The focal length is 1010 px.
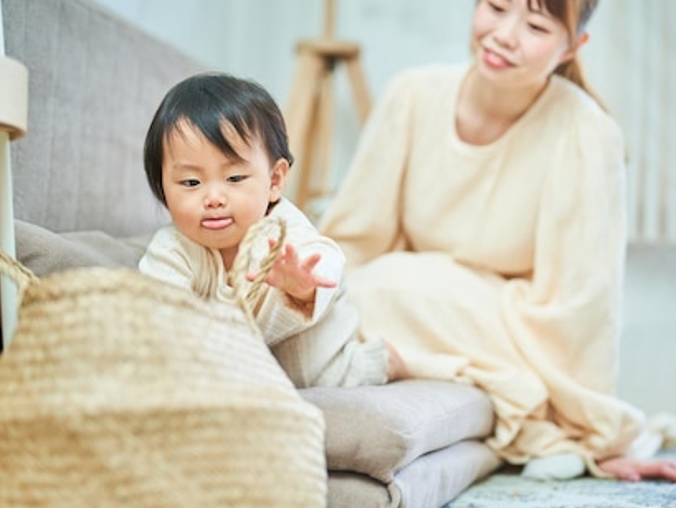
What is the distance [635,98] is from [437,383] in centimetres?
141

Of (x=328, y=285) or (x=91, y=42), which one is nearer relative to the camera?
(x=328, y=285)

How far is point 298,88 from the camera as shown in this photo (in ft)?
9.05

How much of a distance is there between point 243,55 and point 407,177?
107 centimetres

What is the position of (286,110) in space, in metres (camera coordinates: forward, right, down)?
(2.80, -0.14, -0.40)

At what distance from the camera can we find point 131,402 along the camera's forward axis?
88 centimetres

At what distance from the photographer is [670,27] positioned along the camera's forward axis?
2.74 metres

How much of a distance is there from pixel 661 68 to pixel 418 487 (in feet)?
6.01

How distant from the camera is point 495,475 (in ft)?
6.01

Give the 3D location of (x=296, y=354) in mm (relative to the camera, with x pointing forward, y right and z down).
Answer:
(1396, -57, 139)

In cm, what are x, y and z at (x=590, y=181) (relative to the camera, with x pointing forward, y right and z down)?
(189, 48, -14)

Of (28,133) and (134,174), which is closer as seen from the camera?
(28,133)

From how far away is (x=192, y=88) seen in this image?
1215 millimetres

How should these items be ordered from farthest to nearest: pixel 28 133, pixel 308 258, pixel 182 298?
pixel 28 133, pixel 308 258, pixel 182 298

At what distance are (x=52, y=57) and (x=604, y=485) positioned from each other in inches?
44.8

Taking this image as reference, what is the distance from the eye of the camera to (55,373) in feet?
2.99

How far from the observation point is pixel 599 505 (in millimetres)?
1458

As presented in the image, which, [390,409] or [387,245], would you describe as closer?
[390,409]

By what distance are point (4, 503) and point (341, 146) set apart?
2.25m

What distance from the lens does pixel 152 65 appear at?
6.27 feet

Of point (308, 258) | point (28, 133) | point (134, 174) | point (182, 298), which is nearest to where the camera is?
point (182, 298)

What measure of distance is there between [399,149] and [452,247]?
0.23m

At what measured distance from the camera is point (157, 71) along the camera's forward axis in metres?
1.93
